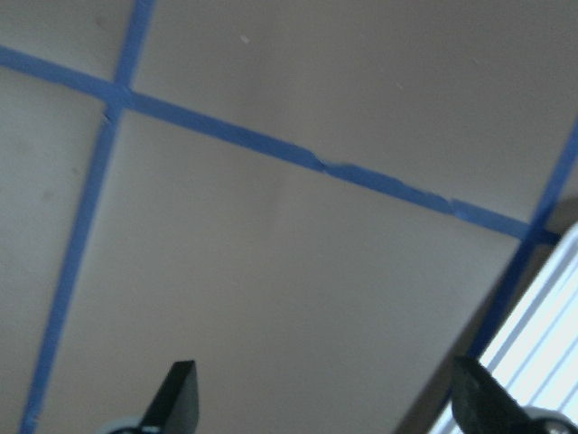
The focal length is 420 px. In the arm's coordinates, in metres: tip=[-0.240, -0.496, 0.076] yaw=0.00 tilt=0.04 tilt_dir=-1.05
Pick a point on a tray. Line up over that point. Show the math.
Tray: pixel (541, 348)
Spot straight below the gripper: (309, 297)
Gap right in the image: about 0.138 m
Gap up in the image: about -0.036 m
Image right, in the arm's axes = (cos(yaw), sin(yaw)) = (cos(0.00), sin(0.00)) = (1.000, 0.000)
Image up, in the arm's axes = (-sin(yaw), cos(yaw)) = (0.000, 1.000)
Move = gap right * image right + gap up * image up = 0.138 * (1.000, 0.000) + (-0.036) * (0.000, 1.000) = (0.138, -0.036) m
Target = tip + move = (-0.240, -0.496) + (0.138, -0.036) = (-0.102, -0.532) m
Distance to move = sqrt(0.138^2 + (-0.036)^2) = 0.143 m
Lined up before the move (within 0.02 m)? 0.143 >= 0.02, so no
